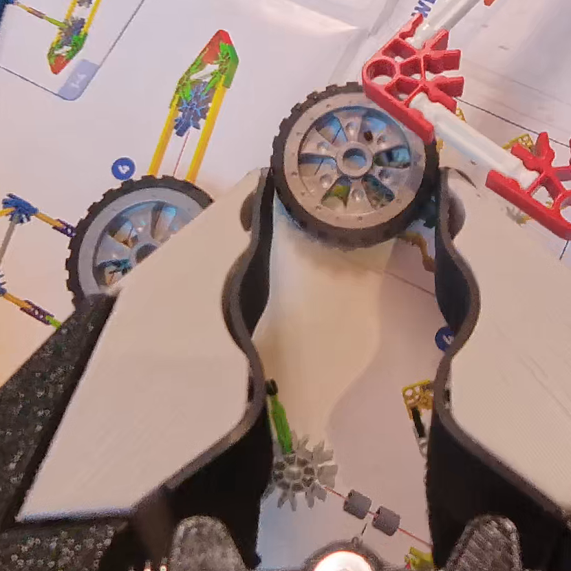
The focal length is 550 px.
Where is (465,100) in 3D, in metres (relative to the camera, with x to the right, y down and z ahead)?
(0.053, -0.054, 0.149)

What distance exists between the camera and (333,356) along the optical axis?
5.78 inches

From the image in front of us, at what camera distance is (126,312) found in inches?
3.74

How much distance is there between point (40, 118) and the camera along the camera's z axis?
0.17 meters

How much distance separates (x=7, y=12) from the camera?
0.18 metres

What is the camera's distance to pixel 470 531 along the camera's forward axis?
0.06 meters

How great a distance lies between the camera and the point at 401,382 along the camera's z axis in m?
0.14

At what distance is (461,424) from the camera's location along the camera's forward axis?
72mm

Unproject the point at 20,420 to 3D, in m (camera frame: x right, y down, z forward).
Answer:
(-0.033, 0.017, 0.079)

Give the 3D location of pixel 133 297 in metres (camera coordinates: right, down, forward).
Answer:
(-0.024, 0.001, 0.097)

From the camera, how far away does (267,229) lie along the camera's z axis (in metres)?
0.14

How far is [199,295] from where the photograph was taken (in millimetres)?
97

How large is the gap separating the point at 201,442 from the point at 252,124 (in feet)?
0.35
